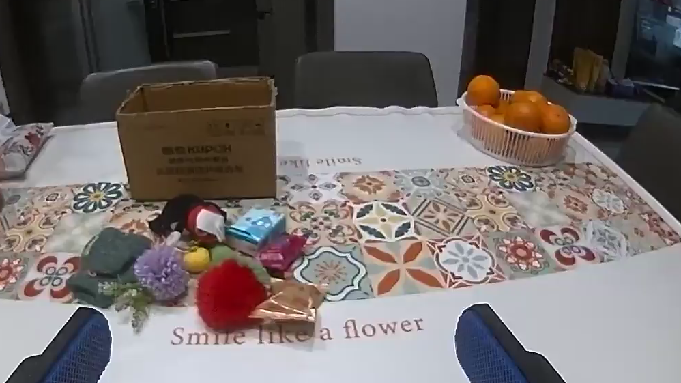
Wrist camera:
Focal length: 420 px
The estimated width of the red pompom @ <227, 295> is 7 centimetres.
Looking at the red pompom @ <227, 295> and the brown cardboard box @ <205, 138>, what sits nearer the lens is the red pompom.
